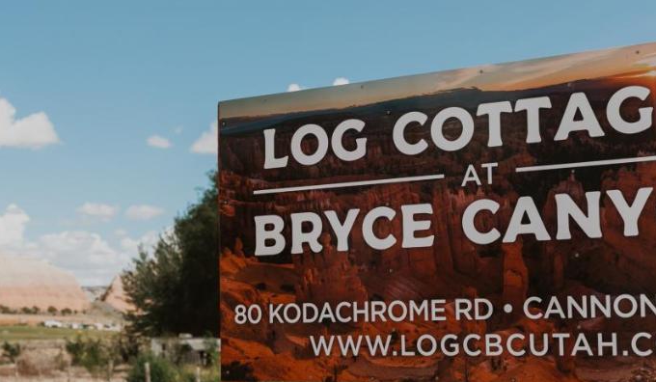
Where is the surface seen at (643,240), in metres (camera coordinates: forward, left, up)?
(4.47, -1.39, -0.22)

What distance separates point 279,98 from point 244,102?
212 millimetres

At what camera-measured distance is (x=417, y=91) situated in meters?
4.99

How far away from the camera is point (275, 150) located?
5.28 metres

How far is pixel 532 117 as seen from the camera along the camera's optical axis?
4707 mm

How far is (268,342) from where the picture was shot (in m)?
5.19

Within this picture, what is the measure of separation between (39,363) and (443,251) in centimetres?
4377

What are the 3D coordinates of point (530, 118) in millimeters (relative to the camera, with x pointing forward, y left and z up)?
(4715, -945, 343)

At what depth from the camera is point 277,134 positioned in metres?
5.29

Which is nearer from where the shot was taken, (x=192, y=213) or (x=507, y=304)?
(x=507, y=304)

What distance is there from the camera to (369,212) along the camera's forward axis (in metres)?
5.05

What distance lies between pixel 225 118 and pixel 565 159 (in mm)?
1852

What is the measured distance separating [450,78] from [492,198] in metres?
0.64

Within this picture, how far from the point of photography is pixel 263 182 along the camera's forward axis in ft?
17.3

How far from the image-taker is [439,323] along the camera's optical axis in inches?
190

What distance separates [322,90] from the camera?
5252mm

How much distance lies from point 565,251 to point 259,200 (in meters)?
1.61

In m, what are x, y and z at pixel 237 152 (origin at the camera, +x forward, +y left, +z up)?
(5.36, 0.49, 0.21)

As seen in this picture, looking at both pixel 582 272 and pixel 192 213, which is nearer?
pixel 582 272

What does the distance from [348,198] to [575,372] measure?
1.38 m
